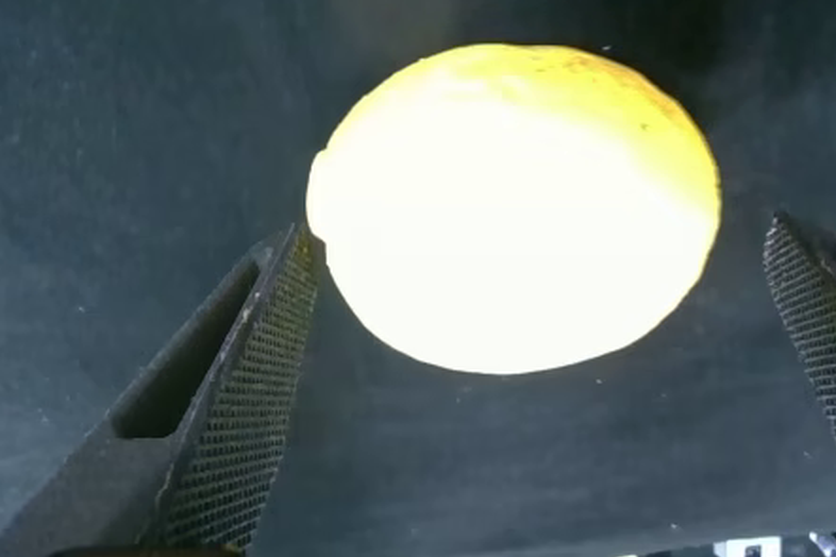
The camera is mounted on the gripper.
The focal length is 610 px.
Before I do anything, I need to know how wide the yellow lemon is. A rough figure will do.

approximately 8 centimetres

What's the z-distance of the yellow lemon from the camera? A rough figure will do.

approximately 10 centimetres

